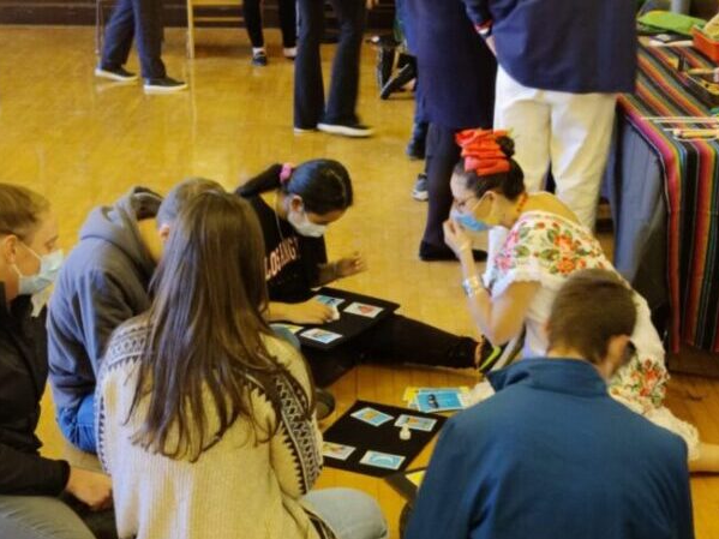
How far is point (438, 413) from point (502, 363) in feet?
0.75

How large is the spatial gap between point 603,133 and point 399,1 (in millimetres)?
2602

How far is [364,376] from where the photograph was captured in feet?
11.6

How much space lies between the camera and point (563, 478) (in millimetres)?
1719

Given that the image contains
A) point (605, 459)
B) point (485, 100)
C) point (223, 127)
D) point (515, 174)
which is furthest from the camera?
point (223, 127)

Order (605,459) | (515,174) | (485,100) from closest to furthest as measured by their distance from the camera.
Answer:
(605,459), (515,174), (485,100)

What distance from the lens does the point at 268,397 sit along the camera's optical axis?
1890mm

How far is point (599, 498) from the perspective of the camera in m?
1.71

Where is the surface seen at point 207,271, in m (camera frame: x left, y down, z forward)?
(0.25, 0.00, 1.87)

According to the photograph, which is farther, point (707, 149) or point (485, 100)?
point (485, 100)

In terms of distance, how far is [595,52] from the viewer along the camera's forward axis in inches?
141

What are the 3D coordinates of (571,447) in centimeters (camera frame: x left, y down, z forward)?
(-31, 26, 172)

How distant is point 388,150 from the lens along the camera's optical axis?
578cm

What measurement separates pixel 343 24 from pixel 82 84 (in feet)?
6.82

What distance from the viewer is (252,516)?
6.36ft

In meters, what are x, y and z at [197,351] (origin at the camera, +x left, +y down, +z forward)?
(0.26, 0.13, 1.84)

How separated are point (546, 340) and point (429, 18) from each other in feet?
8.17

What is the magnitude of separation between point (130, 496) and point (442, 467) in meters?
0.54

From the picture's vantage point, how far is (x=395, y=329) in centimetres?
355

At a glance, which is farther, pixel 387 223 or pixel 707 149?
pixel 387 223

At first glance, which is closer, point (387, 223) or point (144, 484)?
point (144, 484)

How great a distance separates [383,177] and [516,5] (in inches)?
71.7

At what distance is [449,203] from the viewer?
4326 millimetres
